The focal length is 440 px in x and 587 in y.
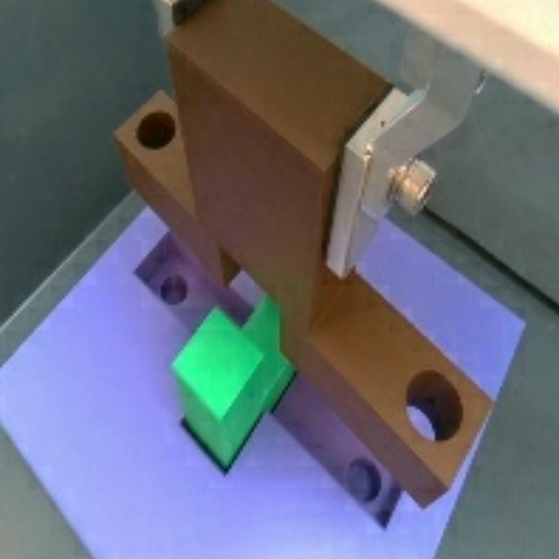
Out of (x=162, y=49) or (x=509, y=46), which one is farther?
(x=162, y=49)

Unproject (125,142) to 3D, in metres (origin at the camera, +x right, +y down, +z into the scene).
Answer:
(-0.074, -0.050, 0.206)

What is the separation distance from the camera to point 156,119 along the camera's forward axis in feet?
0.715

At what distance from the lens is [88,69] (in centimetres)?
31.1

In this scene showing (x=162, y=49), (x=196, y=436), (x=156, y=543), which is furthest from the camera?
(x=162, y=49)

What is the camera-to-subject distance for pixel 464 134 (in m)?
0.354

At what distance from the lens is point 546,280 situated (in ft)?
1.127

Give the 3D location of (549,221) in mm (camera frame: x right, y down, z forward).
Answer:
(199, -32, 338)

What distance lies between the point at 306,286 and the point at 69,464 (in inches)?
6.26

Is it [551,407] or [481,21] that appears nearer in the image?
[481,21]

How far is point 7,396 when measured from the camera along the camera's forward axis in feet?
0.775

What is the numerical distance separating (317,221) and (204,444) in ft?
0.515

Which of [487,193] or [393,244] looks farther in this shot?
[487,193]

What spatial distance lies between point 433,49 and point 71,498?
0.221 metres

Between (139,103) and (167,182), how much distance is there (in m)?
0.185

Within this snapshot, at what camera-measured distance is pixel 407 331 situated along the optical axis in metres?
0.172

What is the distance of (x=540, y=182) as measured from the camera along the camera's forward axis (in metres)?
0.337

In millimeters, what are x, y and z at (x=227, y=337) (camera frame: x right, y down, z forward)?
(-24, 20, 202)

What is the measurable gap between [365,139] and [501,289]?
0.289 meters

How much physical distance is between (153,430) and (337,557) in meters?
0.105

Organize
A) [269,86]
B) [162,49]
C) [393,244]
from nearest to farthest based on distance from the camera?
[269,86]
[393,244]
[162,49]

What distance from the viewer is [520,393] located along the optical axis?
31.9 centimetres

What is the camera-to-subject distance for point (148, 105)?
21.5 cm
